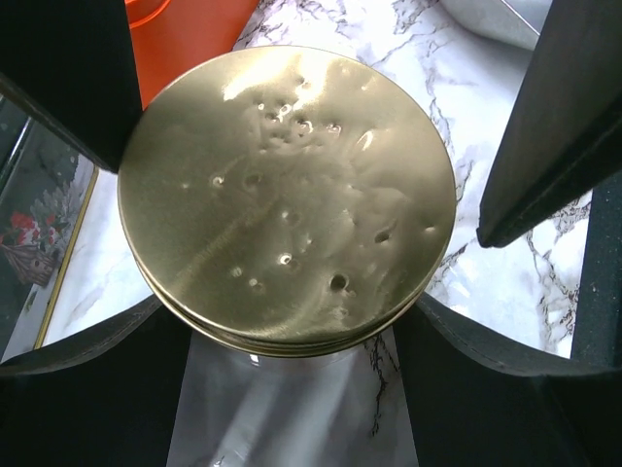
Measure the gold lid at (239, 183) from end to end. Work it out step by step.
True span: about 7.9 cm
Opposite edges: (126, 150), (446, 244)
Apparent span = sqrt((446 - 126)^2 + (244 - 150)^2) = 334 px
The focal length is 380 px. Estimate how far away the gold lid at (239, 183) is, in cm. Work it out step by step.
Distance = focal length * true span / apparent span = 380 * 7.9 / 334 = 9.0 cm
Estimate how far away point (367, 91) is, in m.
0.101
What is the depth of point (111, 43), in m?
0.083
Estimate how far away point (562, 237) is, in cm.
16.3
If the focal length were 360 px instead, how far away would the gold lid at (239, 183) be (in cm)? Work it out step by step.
Distance = focal length * true span / apparent span = 360 * 7.9 / 334 = 8.5 cm
